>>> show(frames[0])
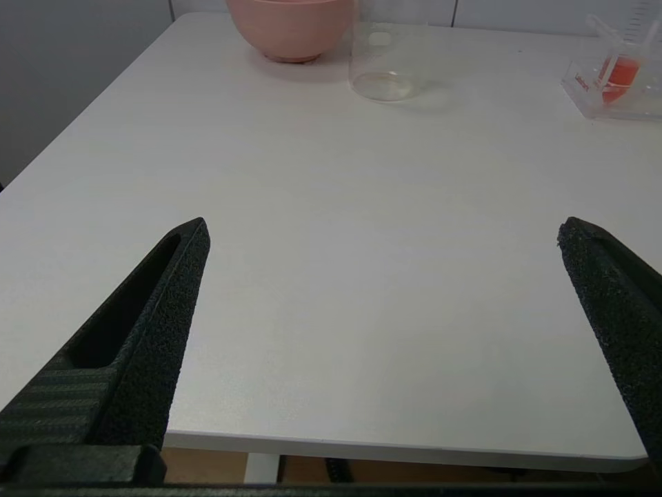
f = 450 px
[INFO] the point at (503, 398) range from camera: 22 cm
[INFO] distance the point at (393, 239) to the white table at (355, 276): 4 cm
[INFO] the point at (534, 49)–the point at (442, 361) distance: 46 cm
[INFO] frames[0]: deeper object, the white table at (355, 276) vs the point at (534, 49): the point at (534, 49)
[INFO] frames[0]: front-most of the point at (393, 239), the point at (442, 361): the point at (442, 361)
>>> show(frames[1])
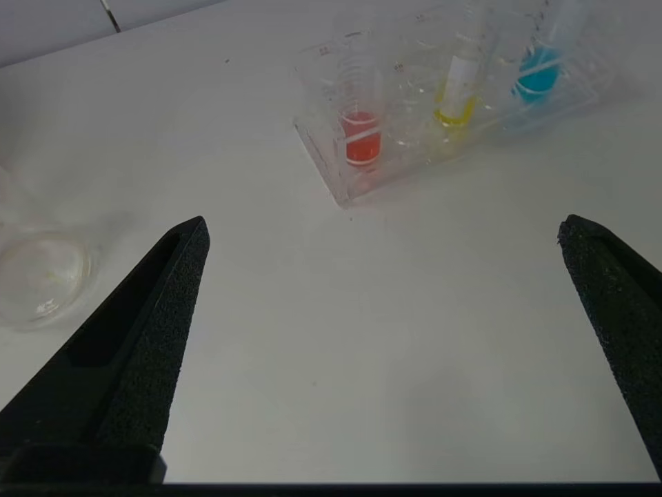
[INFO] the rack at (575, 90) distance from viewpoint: 36 cm
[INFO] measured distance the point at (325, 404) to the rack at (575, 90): 32 cm
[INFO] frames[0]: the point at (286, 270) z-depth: 29 cm
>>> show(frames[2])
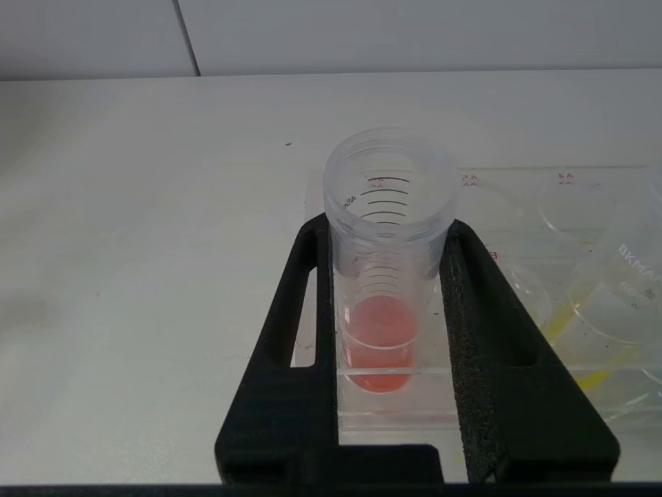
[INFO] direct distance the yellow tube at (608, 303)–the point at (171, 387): 18 cm
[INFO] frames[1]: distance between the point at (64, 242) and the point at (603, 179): 40 cm
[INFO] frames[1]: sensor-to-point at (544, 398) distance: 26 cm
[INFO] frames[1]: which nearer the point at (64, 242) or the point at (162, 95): the point at (64, 242)
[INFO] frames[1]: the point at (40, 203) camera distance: 33 cm
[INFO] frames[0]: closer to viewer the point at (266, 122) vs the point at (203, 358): the point at (203, 358)
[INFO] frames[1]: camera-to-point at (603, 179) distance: 33 cm
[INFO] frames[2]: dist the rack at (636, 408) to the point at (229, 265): 20 cm
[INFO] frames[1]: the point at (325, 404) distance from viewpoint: 27 cm
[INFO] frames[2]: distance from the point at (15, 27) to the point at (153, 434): 31 cm
